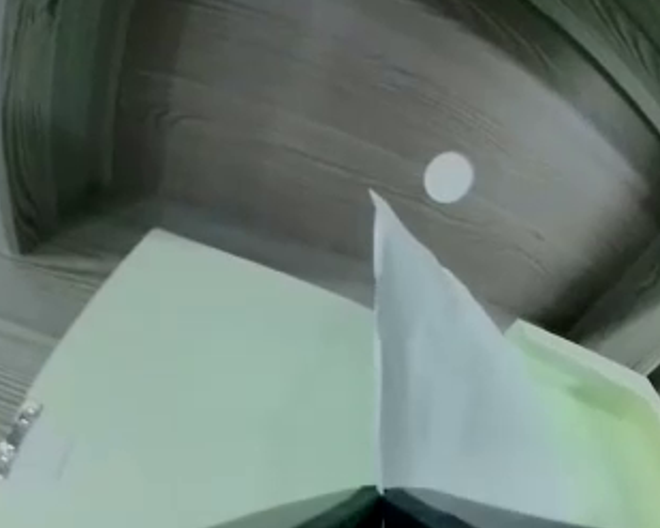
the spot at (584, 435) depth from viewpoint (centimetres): 21.6
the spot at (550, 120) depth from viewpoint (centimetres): 25.8
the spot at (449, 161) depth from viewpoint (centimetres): 28.9
